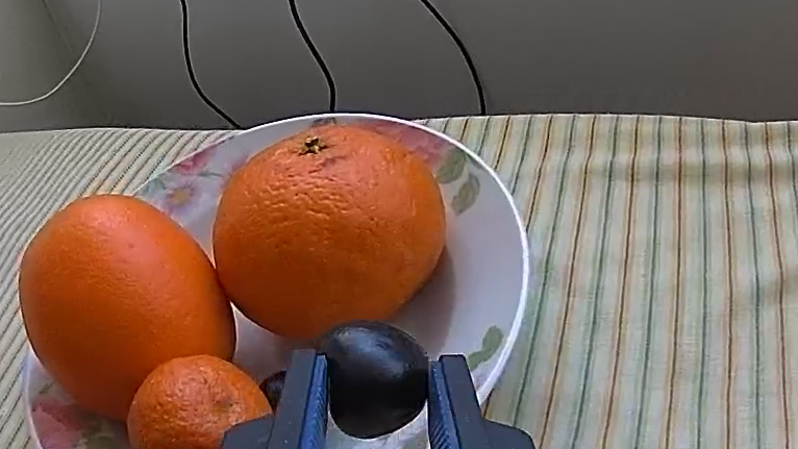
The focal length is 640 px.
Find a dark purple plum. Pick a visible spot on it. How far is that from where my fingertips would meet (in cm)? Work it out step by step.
Where the fingertips would meet: at (375, 387), depth ≈ 12.9 cm
Dark purple plum: at (374, 392), depth ≈ 11.8 cm
Ahead = object depth − fingertip depth = 11.8 − 12.9 = -1.1 cm
Right of the fingertips ≈ 0.0 cm
Down from the fingertips ≈ -0.2 cm
Straight-line distance = √(ahead² + right² + down²) = √((-1.1)² + 0.0² + (-0.2)²) = 1.1 cm
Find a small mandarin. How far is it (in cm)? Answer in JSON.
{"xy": [195, 418], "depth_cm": 14.3}
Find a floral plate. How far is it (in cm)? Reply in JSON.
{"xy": [502, 220], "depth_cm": 19.5}
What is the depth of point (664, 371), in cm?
17.3
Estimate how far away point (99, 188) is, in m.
0.328
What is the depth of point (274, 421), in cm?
9.5
